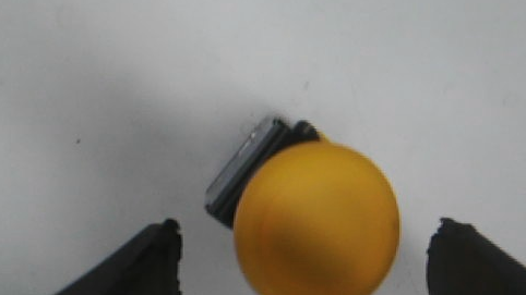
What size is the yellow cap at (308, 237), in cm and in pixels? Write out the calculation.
Actual span: about 3.9 cm
Opposite edges: (256, 290), (378, 168)
Span in the image = sqrt((378 - 256)^2 + (290 - 168)^2) = 173 px
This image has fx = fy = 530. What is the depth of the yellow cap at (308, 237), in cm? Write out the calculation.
Distance = focal length * actual span / span in the image = 530 * 3.9 / 173 = 11.9 cm
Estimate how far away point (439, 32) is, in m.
0.208
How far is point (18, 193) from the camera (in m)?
0.173
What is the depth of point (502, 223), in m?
0.219
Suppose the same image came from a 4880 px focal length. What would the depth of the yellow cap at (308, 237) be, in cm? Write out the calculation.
Distance = focal length * actual span / span in the image = 4880 * 3.9 / 173 = 110.0 cm
